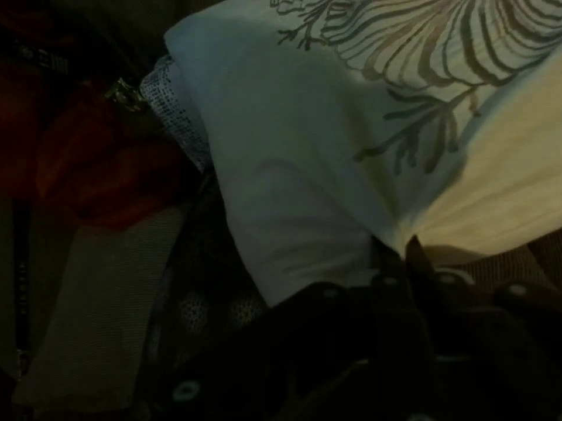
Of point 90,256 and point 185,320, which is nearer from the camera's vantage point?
point 185,320

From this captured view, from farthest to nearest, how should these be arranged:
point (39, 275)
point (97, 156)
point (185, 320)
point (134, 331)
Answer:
point (39, 275) → point (97, 156) → point (134, 331) → point (185, 320)

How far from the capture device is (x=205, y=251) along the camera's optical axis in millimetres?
569

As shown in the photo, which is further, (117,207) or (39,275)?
(39,275)

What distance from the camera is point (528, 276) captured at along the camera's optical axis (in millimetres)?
538

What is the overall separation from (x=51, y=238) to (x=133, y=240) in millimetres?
269

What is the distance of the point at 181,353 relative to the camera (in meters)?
0.540

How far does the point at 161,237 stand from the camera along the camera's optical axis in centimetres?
95.6

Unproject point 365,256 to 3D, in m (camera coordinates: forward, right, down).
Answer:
(0.154, 0.031, 0.017)

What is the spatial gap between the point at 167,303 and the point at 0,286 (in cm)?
71.3

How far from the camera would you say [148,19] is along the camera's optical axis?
2.808 ft

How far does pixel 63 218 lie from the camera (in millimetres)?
1134

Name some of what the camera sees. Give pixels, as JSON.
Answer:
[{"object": "cream pillow", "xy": [317, 135]}]

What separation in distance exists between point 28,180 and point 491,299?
106.1 cm

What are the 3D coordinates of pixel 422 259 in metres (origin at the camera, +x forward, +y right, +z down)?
(0.140, 0.047, 0.016)

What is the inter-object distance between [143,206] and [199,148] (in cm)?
24.6

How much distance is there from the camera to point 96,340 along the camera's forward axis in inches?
35.69

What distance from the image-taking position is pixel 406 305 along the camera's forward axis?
0.111 metres
